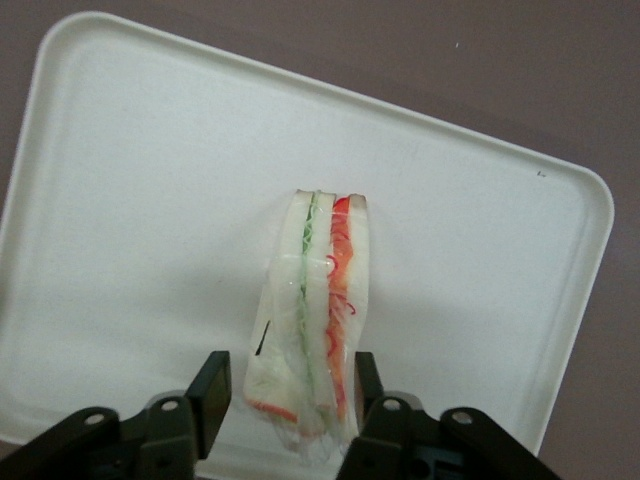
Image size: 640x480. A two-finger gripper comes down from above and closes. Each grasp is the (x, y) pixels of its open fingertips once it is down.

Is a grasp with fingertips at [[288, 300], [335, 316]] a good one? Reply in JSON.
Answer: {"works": false, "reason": "too_narrow"}

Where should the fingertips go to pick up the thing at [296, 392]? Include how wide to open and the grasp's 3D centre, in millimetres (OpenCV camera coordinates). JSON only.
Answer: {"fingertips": [[246, 293], [375, 322]], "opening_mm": 73, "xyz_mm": [-6, 35, 212]}

